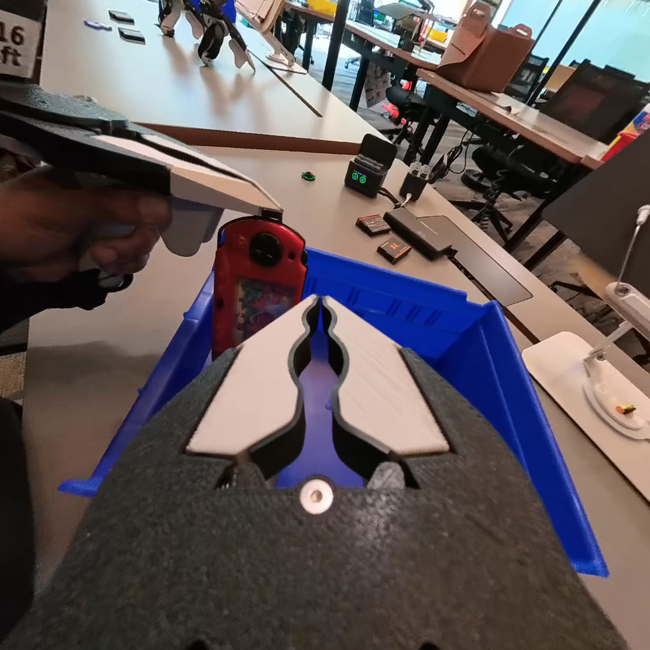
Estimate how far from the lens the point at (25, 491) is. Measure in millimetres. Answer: 183 mm
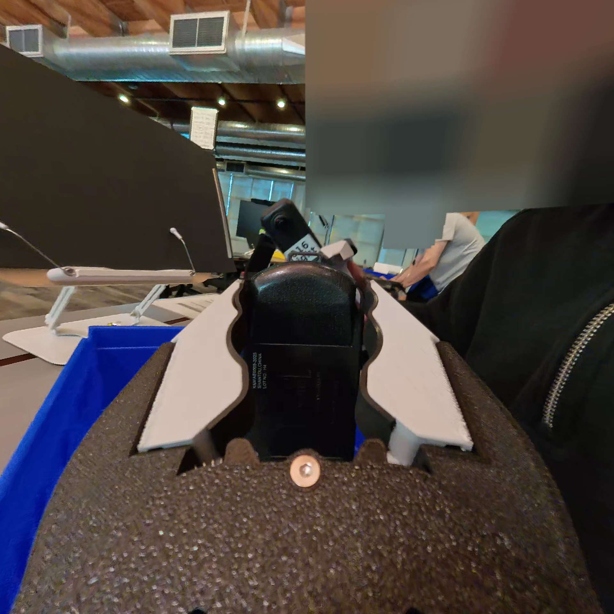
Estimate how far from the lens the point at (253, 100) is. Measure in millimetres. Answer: 4124 mm
